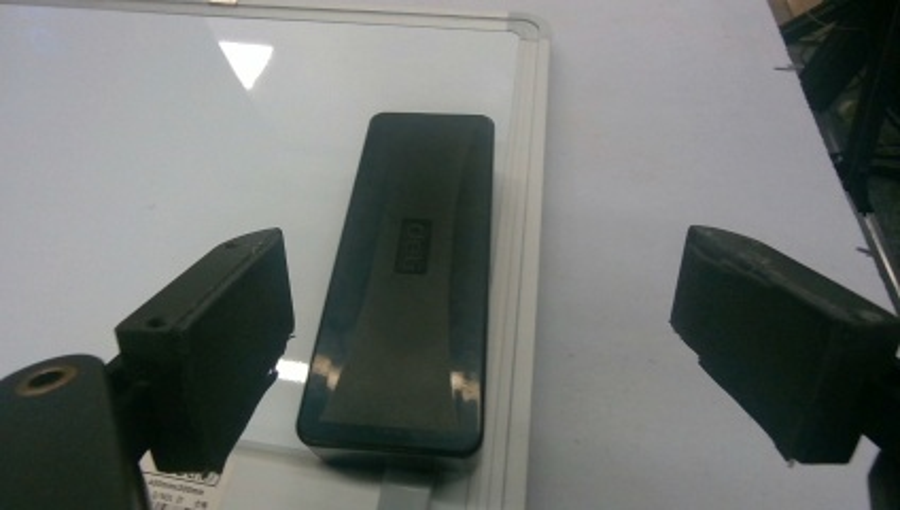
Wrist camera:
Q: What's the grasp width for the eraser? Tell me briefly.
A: The real-world width of the eraser is close to 5.0 cm.
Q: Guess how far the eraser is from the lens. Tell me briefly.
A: The z-distance from the camera to the eraser is 14.7 cm.
